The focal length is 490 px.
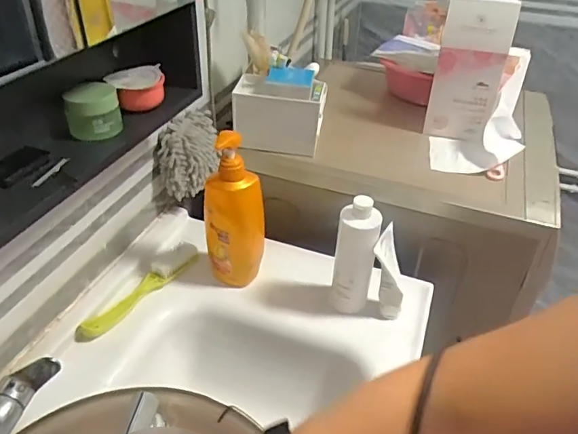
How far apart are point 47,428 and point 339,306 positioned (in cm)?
43.3

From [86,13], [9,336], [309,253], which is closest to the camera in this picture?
[9,336]

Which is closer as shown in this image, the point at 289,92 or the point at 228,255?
the point at 228,255

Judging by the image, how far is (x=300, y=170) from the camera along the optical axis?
89.8 centimetres

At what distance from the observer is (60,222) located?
2.193 ft

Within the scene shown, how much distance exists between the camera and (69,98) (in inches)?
22.62

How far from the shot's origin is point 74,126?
588mm

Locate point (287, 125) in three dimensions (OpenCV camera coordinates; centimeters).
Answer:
(-0.3, -16.6, 88.7)

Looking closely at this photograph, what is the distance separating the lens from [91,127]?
23.11 inches

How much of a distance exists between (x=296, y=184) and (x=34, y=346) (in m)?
0.495

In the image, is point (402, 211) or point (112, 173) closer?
point (112, 173)

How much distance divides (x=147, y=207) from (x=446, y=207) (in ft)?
1.722

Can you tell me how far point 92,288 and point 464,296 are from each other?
2.160 ft

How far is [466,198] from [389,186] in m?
0.130

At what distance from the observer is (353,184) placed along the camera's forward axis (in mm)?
875

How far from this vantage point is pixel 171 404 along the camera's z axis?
54.1cm

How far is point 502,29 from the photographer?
0.877 metres

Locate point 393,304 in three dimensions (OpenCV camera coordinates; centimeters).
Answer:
(16.3, 13.6, 75.8)

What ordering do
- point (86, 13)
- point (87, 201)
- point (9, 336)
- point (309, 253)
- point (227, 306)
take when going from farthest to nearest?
point (86, 13) → point (309, 253) → point (227, 306) → point (87, 201) → point (9, 336)

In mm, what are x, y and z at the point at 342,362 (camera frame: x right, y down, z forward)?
(82, 220, 739)

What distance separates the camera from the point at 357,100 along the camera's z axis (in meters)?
1.097

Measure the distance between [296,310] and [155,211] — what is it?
12.52 inches

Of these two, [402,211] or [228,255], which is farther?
[402,211]
